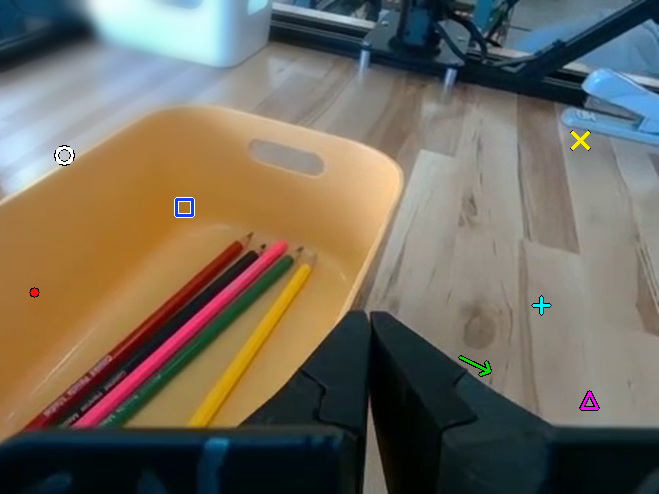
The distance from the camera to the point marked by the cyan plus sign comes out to 28.9 centimetres.
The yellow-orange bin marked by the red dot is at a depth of 20.6 centimetres.
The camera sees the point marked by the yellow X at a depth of 48.4 centimetres.
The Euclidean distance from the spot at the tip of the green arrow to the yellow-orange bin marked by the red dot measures 22.0 centimetres.
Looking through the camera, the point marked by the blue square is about 29.1 centimetres away.
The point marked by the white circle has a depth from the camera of 36.1 centimetres.
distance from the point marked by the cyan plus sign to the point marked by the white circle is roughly 35.4 centimetres
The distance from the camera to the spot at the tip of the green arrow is 24.6 centimetres.
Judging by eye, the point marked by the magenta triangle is 23.8 centimetres from the camera.
